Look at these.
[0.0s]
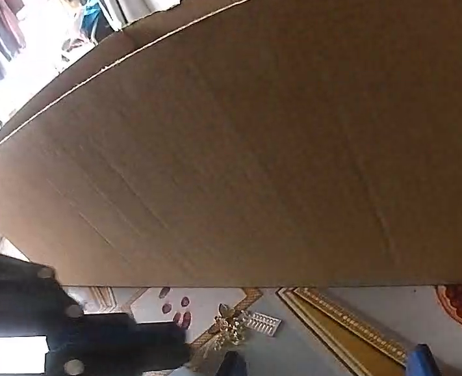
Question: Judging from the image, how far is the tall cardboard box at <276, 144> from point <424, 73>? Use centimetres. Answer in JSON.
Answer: {"value_cm": 4.7}

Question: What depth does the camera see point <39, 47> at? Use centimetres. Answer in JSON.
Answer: {"value_cm": 218.4}

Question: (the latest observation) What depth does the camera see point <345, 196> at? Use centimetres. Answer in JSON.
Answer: {"value_cm": 12.0}

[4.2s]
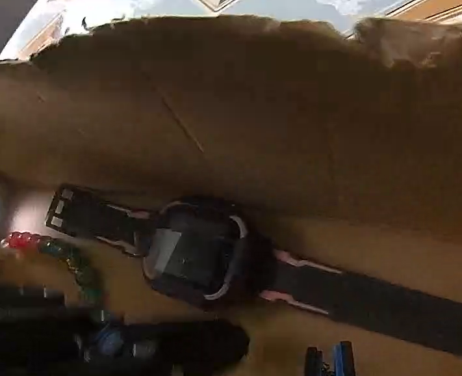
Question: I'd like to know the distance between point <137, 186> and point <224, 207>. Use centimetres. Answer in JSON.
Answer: {"value_cm": 4.6}

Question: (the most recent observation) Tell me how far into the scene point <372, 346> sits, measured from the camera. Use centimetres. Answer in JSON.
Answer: {"value_cm": 13.8}

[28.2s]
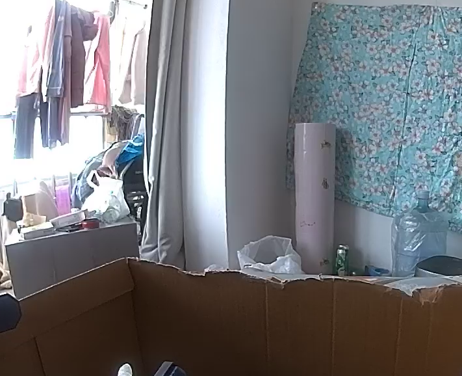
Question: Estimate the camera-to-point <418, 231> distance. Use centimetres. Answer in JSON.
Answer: {"value_cm": 171.2}

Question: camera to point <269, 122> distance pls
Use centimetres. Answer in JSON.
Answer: {"value_cm": 207.3}

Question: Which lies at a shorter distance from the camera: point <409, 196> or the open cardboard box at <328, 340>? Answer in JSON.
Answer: {"value": "open cardboard box at <328, 340>"}

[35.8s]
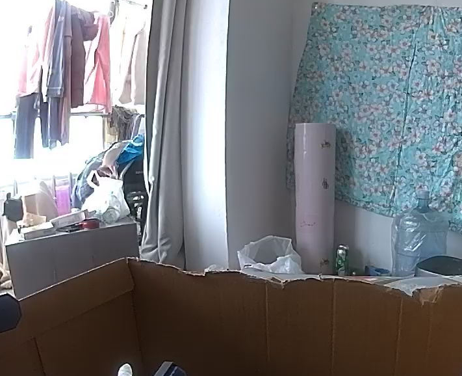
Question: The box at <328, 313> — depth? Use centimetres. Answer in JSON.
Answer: {"value_cm": 23.8}

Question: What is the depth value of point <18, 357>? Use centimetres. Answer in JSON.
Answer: {"value_cm": 21.0}

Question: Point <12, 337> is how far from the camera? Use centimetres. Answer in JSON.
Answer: {"value_cm": 21.0}

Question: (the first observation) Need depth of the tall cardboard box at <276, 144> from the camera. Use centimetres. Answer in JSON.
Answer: {"value_cm": 11.6}

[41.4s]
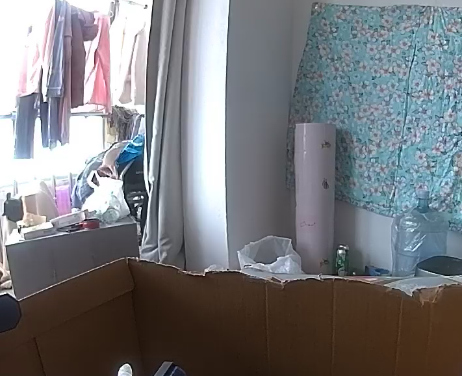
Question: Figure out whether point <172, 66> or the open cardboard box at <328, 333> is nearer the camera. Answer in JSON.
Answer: {"value": "open cardboard box at <328, 333>"}

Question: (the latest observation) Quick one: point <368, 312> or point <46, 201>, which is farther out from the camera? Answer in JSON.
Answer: {"value": "point <46, 201>"}

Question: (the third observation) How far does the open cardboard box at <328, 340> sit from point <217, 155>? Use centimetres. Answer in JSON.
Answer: {"value_cm": 162.0}

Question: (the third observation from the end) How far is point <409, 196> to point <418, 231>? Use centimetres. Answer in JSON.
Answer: {"value_cm": 23.0}

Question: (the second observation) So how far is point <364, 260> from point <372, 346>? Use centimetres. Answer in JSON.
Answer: {"value_cm": 3.4}

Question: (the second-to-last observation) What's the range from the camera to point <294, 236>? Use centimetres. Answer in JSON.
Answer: {"value_cm": 216.9}

